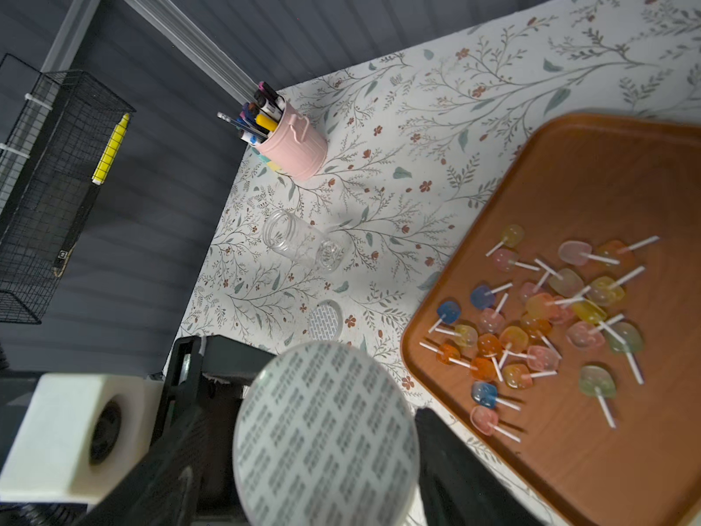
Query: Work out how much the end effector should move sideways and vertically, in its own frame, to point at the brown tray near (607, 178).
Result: 0.274 m to the right, then 0.028 m up
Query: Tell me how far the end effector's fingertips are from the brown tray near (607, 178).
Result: roughly 0.351 m
